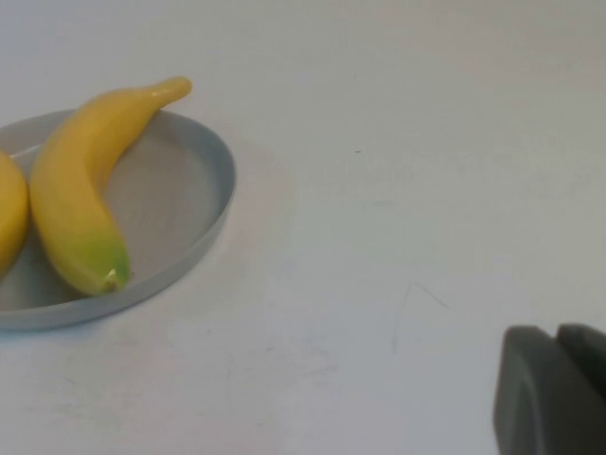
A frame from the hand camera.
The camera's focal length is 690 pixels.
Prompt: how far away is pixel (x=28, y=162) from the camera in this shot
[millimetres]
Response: roughly 444 mm

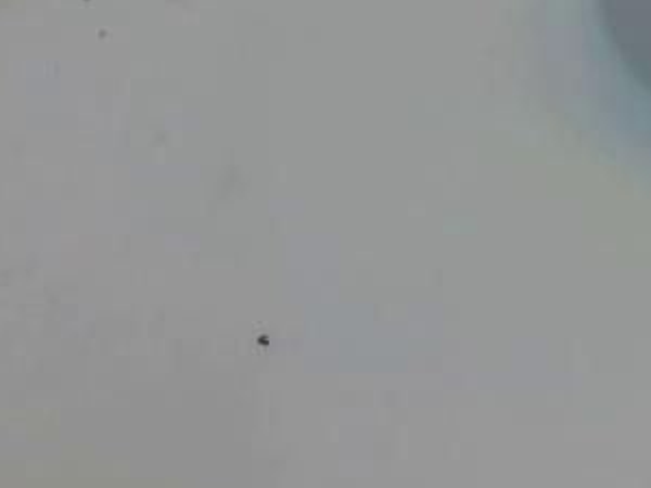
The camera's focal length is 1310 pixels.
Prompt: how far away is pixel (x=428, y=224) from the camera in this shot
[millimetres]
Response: roughly 321 mm

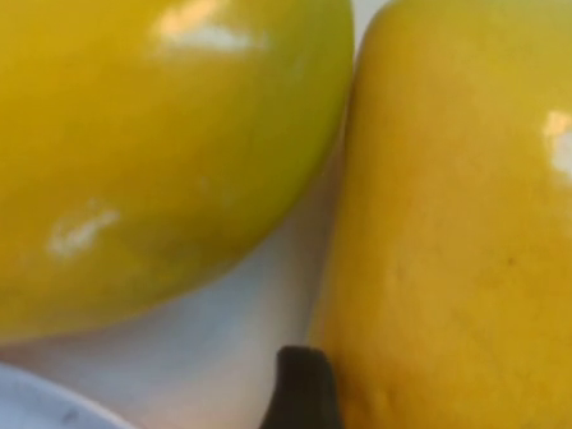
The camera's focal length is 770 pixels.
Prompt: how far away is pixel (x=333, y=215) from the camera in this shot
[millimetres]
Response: roughly 152 mm

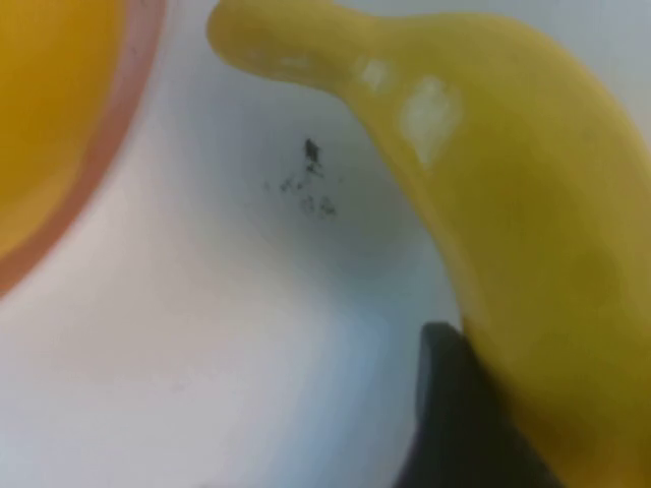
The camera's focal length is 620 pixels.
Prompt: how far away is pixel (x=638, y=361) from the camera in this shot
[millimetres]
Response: roughly 95 mm

